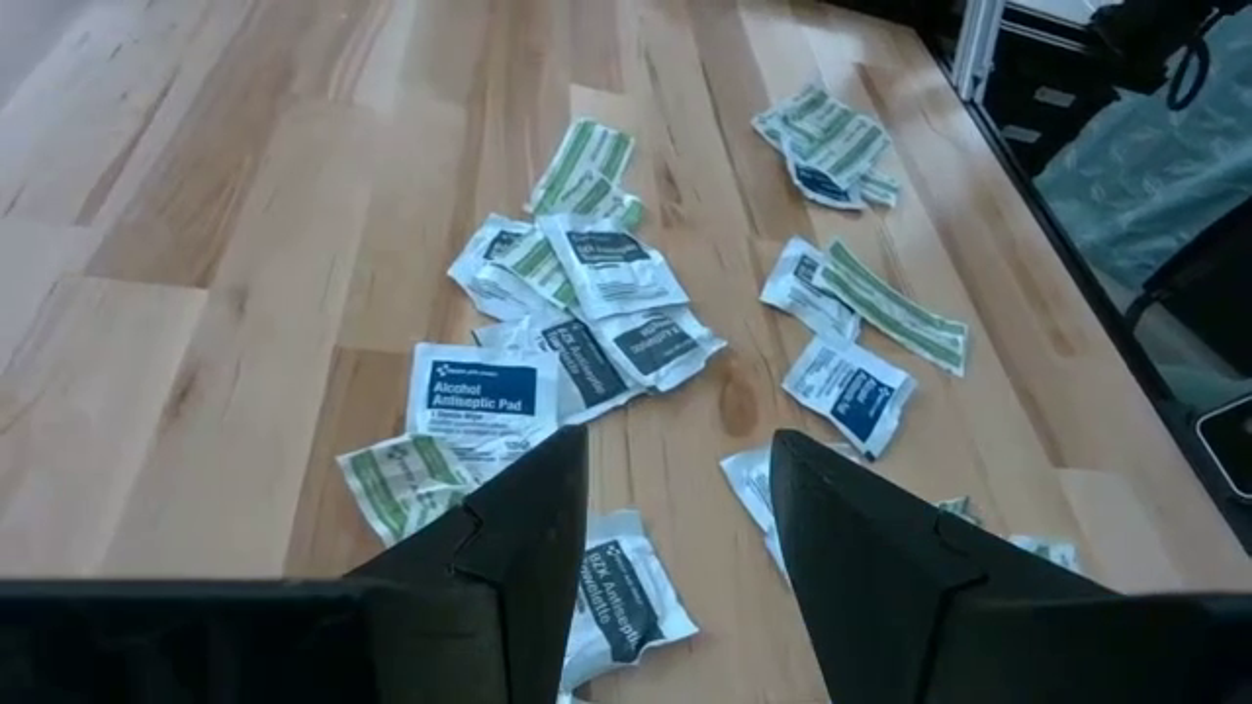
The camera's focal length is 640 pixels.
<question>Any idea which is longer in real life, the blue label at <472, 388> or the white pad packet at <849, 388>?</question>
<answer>The white pad packet</answer>
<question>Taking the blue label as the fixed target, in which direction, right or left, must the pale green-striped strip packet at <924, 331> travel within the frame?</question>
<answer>Left</answer>
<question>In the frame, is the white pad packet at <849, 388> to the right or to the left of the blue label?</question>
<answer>Right</answer>
